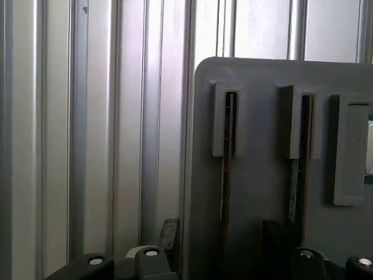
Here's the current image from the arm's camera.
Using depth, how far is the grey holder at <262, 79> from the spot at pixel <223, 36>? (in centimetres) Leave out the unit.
3.1
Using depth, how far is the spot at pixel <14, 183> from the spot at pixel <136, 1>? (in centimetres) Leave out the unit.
11.7
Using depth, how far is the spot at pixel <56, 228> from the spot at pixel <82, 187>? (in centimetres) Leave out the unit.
2.7
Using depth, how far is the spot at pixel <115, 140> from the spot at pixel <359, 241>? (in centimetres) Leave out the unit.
14.4
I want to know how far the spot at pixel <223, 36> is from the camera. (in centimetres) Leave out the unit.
16.6
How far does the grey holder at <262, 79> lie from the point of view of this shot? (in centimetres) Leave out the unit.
16.2
